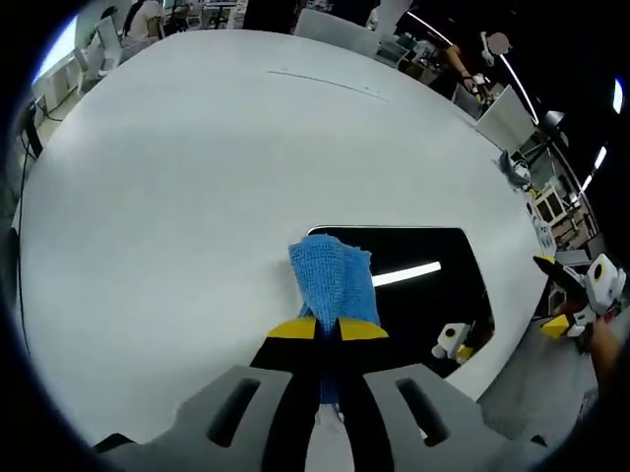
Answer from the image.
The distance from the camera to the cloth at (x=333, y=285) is 0.122m.
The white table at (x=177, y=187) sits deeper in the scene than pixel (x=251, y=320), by 0.024m.
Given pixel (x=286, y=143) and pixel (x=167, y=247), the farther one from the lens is pixel (x=286, y=143).
